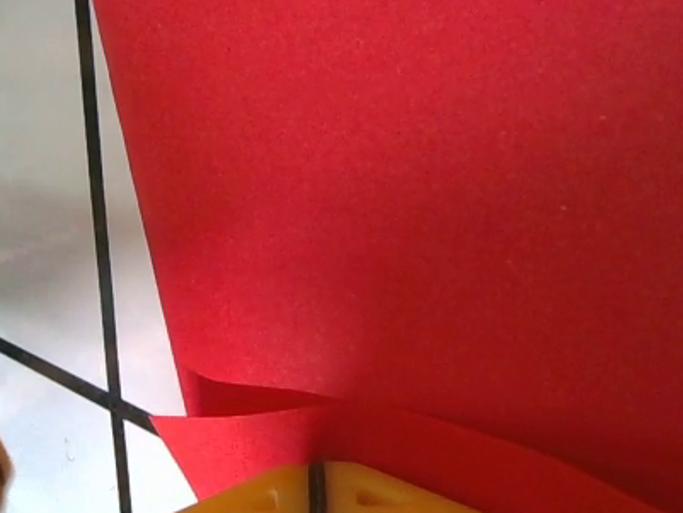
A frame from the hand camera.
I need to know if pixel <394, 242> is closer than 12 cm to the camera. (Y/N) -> Y
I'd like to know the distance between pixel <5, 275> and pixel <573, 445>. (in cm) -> 11.8 cm
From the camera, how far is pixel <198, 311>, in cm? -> 10.1 cm
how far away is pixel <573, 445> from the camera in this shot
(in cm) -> 7.1 cm
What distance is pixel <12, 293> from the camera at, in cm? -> 13.8 cm
